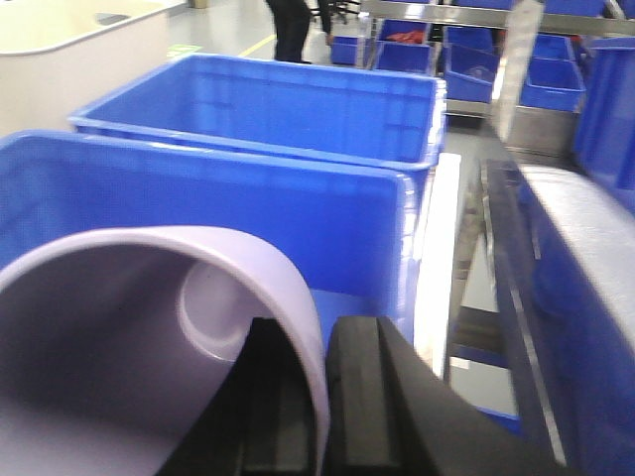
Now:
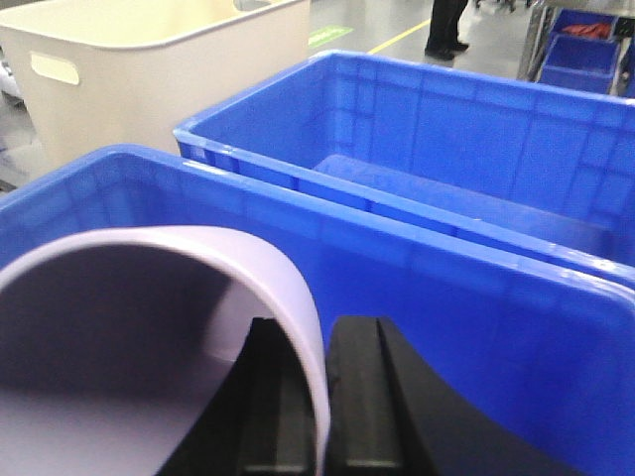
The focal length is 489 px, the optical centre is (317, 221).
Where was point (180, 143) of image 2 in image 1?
[77, 126]
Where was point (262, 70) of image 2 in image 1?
[132, 72]
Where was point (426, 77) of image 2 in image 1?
[268, 70]
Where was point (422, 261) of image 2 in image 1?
[276, 178]
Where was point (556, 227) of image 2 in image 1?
hidden
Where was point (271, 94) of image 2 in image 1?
[144, 89]
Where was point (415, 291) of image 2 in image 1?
[275, 201]
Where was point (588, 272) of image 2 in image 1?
[374, 167]
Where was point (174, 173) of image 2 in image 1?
[80, 146]
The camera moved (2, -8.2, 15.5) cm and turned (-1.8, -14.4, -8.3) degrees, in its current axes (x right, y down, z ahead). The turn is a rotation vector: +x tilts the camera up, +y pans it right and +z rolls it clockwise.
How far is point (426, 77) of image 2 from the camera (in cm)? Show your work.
In image 1: (268, 70)
Lens distortion: small
With the camera's turn undone = (268, 70) rotated by (1.8, 14.4, 8.3) degrees = (415, 54)
Parallax in y = 54 - 77 = -23 px
Pixels from centre = 54 - 221 = -167 px
Depth = (focal length · move down - pixels from centre · move ahead) / parallax = (489 · (-8.2) - (-167) · 15.5) / (-23) = (-4009.8 - (-2588.5)) / (-23) = -1421.3 / (-23) = 61.8 cm
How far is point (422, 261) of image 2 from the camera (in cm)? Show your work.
In image 1: (276, 178)
Lens distortion: small
With the camera's turn undone = (276, 178) rotated by (1.8, 14.4, 8.3) degrees = (407, 165)
Parallax in y = 165 - 261 = -96 px
Pixels from centre = 165 - 221 = -56 px
Depth = (focal length · move down - pixels from centre · move ahead) / parallax = (489 · (-8.2) - (-56) · 15.5) / (-96) = (-4009.8 - (-868)) / (-96) = -3141.8 / (-96) = 32.7 cm
